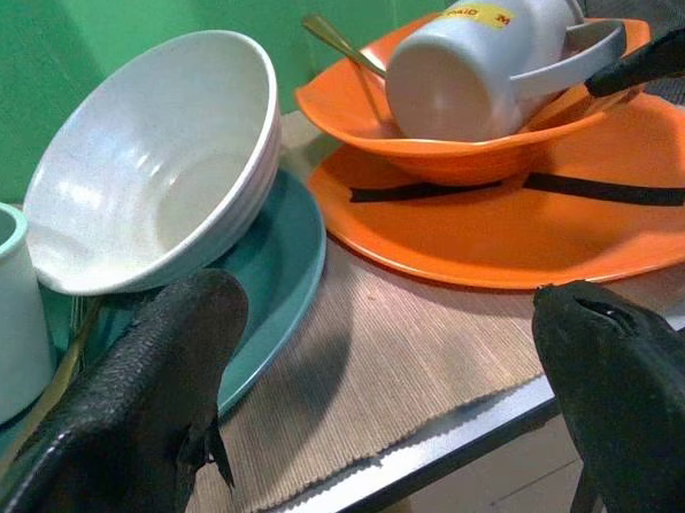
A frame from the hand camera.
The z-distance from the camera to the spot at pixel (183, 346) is 0.071 metres.
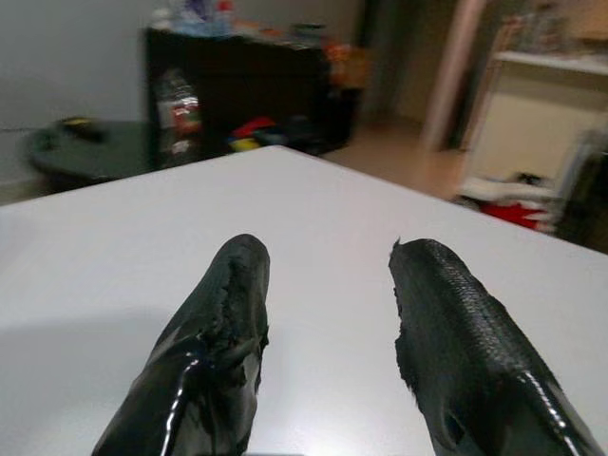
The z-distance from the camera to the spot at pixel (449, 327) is 0.066 metres.
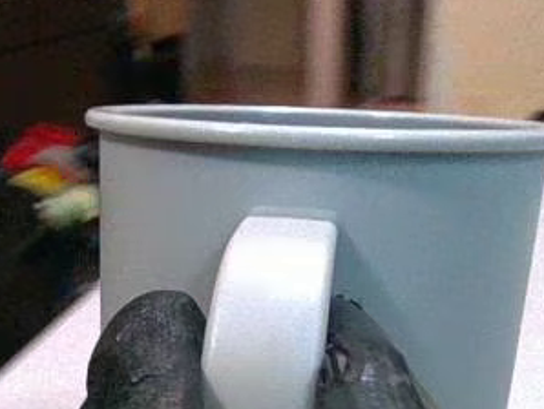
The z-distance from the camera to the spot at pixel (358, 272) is 0.105 metres.
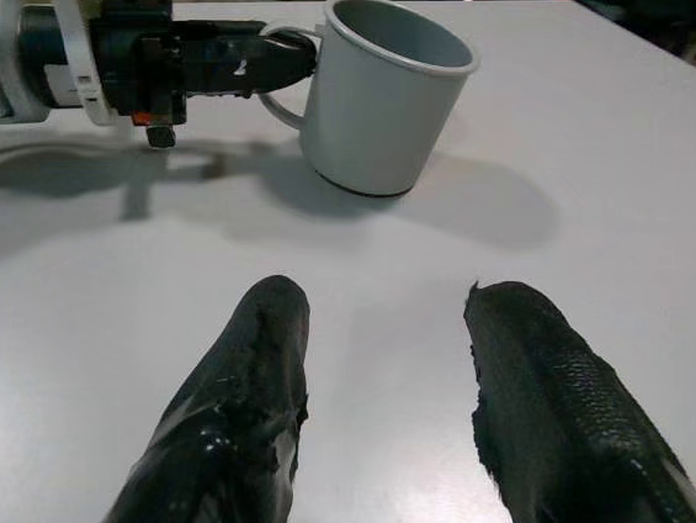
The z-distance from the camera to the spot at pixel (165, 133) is 0.249 metres.
